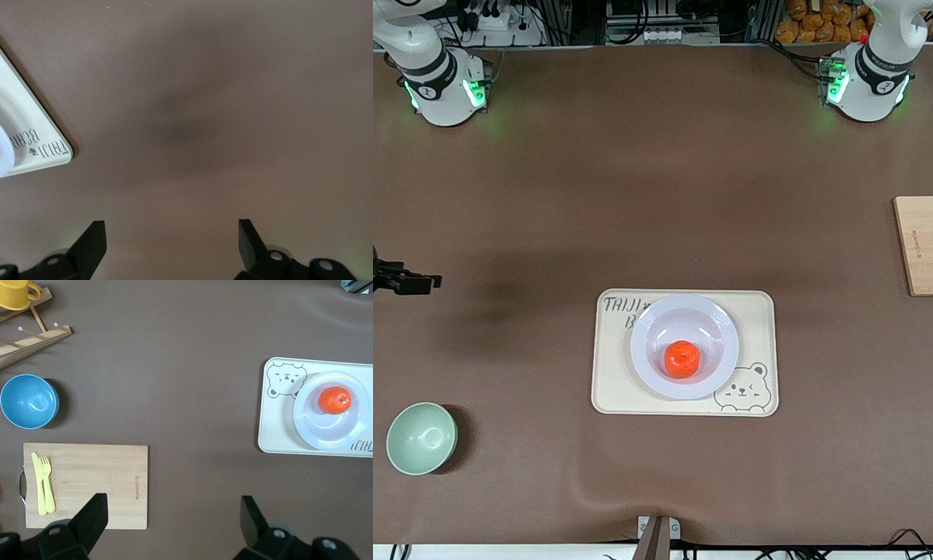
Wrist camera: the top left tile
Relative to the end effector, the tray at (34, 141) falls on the left.
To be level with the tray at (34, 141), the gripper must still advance 29.9 centimetres.
